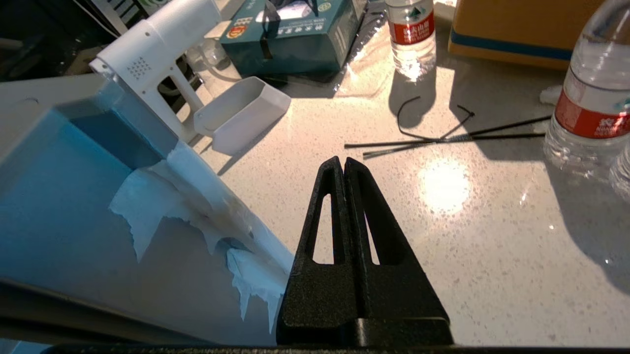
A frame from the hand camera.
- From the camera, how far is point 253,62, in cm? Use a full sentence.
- Measured from the camera, point 253,62 is 62.3 cm away.
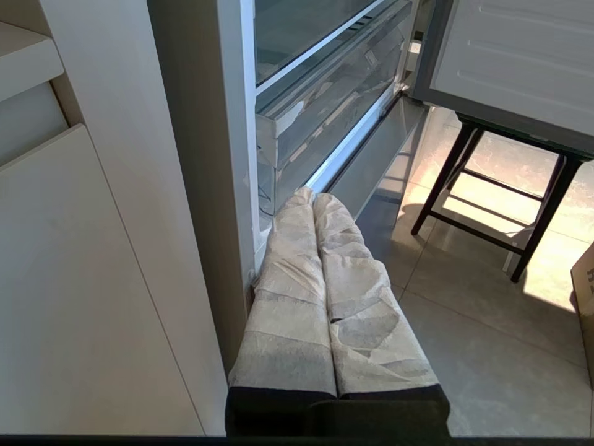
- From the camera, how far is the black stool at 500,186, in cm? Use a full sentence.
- Measured from the camera, the black stool at 500,186 is 181.8 cm away.
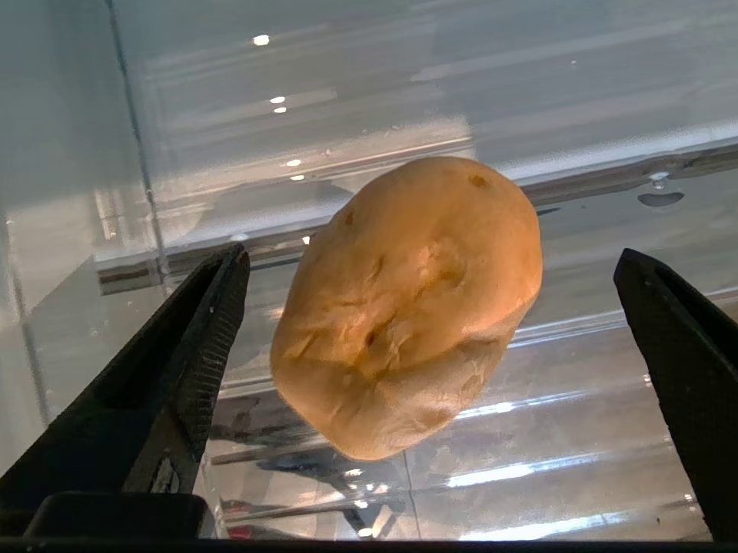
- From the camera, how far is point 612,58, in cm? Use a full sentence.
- Measured from the camera, point 612,58 is 18.8 cm away.
